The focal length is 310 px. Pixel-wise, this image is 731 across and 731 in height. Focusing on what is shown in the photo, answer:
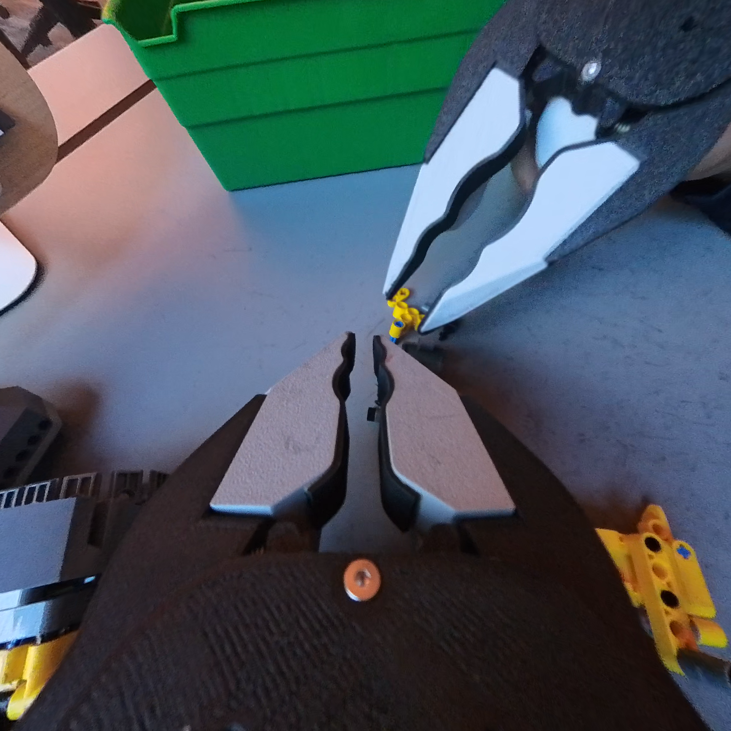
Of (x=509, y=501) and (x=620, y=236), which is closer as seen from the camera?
(x=509, y=501)

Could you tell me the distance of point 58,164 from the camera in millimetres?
276

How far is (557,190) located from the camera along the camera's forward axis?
0.120 metres

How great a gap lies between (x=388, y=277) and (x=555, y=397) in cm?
11.1

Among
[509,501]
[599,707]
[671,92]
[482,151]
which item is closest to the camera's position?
[599,707]

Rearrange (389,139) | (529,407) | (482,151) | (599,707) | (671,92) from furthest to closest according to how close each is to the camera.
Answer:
(389,139) → (529,407) → (482,151) → (671,92) → (599,707)

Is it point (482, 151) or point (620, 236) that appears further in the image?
point (620, 236)

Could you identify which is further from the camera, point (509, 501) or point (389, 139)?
point (389, 139)

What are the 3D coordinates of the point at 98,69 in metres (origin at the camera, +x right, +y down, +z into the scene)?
(-0.297, -0.328, 0.340)

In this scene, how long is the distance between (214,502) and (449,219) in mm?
148

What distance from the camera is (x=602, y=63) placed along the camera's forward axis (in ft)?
0.346

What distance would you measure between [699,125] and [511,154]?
0.190 feet

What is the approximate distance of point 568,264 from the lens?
199 mm

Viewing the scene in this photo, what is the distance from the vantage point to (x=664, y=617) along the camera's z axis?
4.00 inches

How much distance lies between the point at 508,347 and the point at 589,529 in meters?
0.132

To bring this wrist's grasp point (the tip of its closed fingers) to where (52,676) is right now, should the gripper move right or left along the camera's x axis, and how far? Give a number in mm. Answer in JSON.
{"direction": "left", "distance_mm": 44}

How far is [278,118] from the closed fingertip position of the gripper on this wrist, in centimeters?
16.5

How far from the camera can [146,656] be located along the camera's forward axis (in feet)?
0.138

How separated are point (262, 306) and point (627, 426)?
0.218m

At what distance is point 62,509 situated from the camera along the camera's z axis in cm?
10.0

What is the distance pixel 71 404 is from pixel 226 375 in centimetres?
9.3

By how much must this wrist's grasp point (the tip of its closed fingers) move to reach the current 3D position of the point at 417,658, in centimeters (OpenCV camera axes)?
(0.7, 5.5, -11.0)

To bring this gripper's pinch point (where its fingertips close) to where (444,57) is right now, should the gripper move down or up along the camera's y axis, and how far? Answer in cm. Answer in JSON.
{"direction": "up", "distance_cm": 16.9}

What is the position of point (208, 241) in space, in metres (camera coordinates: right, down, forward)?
(-0.116, -0.092, 0.228)

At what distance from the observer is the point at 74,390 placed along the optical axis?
0.606 ft

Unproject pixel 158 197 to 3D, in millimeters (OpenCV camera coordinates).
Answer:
(-169, -138, 250)

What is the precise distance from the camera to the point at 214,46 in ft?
0.536
